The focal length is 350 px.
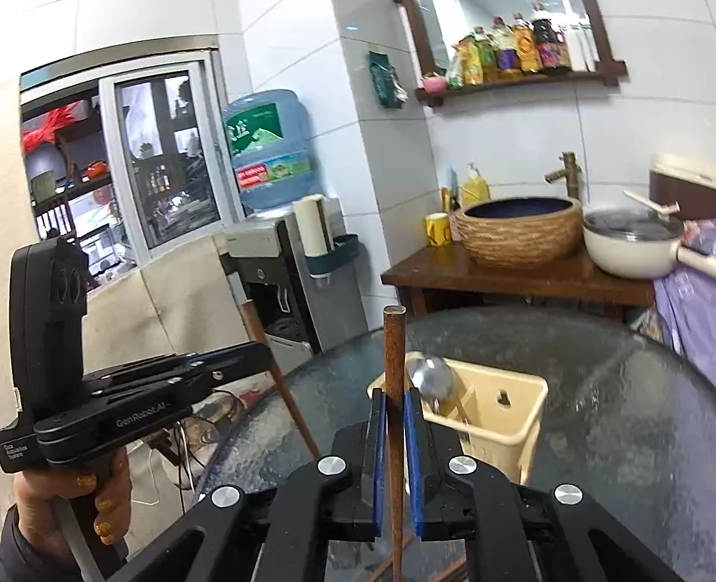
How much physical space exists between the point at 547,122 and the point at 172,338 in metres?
1.48

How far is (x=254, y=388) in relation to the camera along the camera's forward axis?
2.732 ft

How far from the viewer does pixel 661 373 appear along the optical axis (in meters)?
0.36

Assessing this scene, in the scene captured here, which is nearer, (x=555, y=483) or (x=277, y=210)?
(x=555, y=483)

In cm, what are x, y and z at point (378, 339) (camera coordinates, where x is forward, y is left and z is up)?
(70.3, -4.2, -9.9)

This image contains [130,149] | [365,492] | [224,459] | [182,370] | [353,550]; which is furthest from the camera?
[130,149]

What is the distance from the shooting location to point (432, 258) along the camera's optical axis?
1.12m

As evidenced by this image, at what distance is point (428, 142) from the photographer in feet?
4.13

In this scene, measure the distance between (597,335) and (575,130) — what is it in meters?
0.79

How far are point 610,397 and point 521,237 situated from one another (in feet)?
1.67

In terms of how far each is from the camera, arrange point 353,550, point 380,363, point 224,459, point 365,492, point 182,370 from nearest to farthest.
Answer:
1. point 365,492
2. point 182,370
3. point 353,550
4. point 224,459
5. point 380,363

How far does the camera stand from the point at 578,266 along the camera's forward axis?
0.77m

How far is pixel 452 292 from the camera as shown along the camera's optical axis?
45.47 inches

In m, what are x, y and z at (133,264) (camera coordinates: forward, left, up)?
(1.003, 0.776, 0.100)

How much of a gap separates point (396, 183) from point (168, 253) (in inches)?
32.12

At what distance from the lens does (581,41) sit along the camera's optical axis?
685 mm

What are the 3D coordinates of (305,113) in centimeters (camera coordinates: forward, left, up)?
(107.8, 19.3, 61.5)

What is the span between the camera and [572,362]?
0.47m

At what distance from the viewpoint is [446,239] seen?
1.23 m

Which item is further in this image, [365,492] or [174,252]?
[174,252]

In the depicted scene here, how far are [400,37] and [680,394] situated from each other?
141.5 centimetres

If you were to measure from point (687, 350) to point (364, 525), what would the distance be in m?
0.79

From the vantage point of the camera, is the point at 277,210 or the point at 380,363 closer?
the point at 380,363
